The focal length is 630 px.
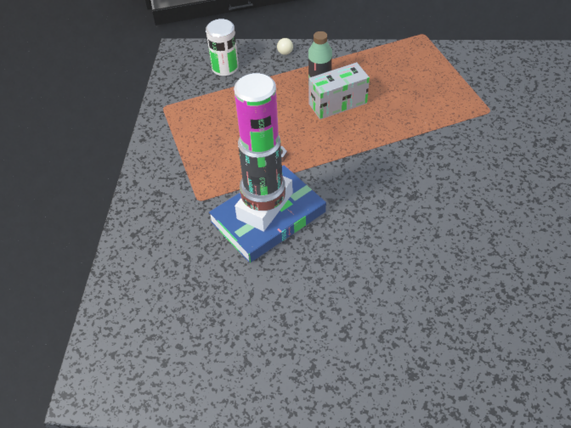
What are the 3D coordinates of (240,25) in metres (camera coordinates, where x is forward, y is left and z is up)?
(2.838, 0.205, 0.853)

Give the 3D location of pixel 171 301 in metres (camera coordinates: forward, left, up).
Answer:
(1.147, 0.210, -0.161)

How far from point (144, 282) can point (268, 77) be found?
1.487ft

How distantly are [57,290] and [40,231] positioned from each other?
0.27m

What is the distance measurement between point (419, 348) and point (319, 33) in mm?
718

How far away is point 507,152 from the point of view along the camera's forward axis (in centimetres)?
134.7

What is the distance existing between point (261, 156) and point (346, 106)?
42.8cm

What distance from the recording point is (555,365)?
1053mm

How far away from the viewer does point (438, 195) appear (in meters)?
1.28

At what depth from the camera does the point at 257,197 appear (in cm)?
115.1

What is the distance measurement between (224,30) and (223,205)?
0.46 meters

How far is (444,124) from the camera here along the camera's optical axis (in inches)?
55.21

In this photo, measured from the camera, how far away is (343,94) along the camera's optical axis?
4.583 feet

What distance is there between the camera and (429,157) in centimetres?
134.5

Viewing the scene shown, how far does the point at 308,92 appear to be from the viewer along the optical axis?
4.689 ft

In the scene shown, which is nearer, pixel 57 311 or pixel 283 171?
pixel 283 171

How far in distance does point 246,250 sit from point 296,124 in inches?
14.81

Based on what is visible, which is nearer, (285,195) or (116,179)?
(285,195)

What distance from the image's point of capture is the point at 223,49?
146.7cm

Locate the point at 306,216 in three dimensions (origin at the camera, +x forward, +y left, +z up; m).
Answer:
(1.224, -0.040, -0.006)

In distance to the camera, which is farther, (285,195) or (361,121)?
(361,121)

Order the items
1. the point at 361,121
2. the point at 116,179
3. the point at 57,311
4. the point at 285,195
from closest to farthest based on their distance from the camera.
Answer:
the point at 285,195 → the point at 361,121 → the point at 57,311 → the point at 116,179

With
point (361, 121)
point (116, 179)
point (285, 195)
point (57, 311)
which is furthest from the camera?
point (116, 179)
